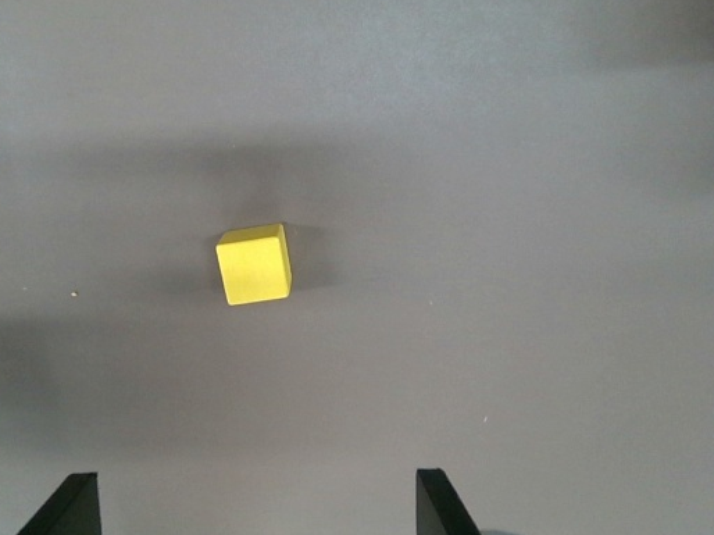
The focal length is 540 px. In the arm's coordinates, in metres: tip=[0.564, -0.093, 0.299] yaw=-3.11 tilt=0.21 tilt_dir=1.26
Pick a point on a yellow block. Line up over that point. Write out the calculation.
Yellow block: at (254, 261)
Spot straight below the gripper: (302, 243)
Error right in the picture ≈ -0.034 m
Error up in the picture ≈ -0.004 m
Picture right, in the arm's axes = (cos(yaw), sin(yaw)) = (cos(-3.11), sin(-3.11)) = (-1.000, -0.032)
Picture up, in the arm's axes = (-sin(yaw), cos(yaw)) = (0.032, -1.000)
Move = error right × picture right + error up × picture up = -0.034 × (-1.000, -0.032) + (-0.004) × (0.032, -1.000) = (0.034, 0.005) m
Target = tip + move = (0.564, -0.093) + (0.034, 0.005) = (0.598, -0.088) m
Length of the move = √(0.034² + 0.005²) = 0.034 m
Lined up to begin with (within 0.02 m)? 0.034 ≥ 0.02, so no
